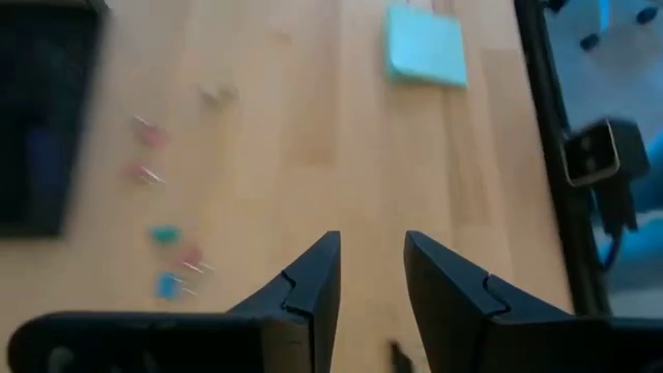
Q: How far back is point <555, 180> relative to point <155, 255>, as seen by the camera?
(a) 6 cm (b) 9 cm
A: (a) 6 cm
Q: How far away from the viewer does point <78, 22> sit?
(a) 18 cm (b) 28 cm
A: (b) 28 cm
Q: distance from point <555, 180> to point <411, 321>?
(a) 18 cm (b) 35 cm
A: (a) 18 cm
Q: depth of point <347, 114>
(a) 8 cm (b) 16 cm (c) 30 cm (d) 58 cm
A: (c) 30 cm
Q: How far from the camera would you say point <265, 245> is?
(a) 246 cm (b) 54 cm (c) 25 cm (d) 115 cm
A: (c) 25 cm
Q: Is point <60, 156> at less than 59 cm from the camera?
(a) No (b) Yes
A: (b) Yes
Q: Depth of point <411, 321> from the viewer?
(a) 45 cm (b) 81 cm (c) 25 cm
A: (c) 25 cm
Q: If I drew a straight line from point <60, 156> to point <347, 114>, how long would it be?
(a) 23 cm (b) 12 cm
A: (a) 23 cm
